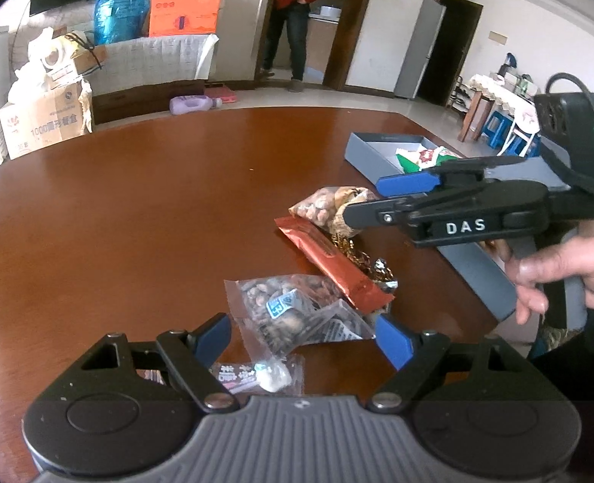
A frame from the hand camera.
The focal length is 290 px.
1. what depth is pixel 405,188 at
Pixel 405,188 sits about 246 millimetres away.
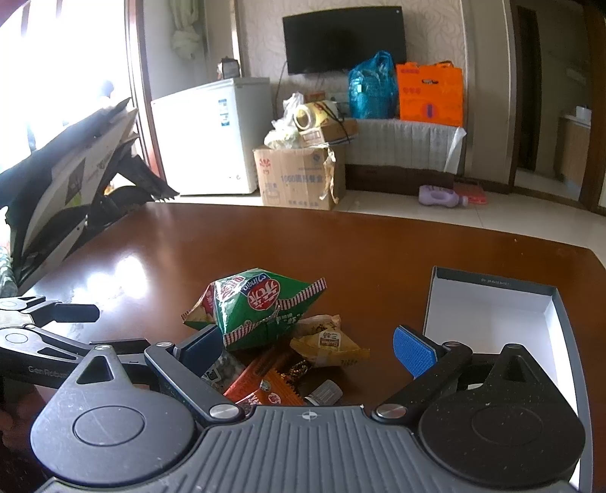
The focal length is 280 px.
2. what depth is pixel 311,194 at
Pixel 311,194 sits about 1651 millimetres away.
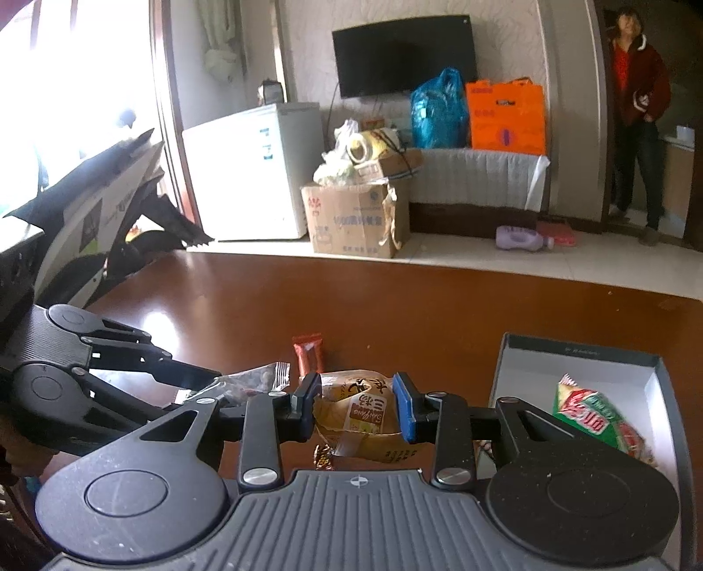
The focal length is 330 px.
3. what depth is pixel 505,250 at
Pixel 505,250 sits about 1613 millimetres away.
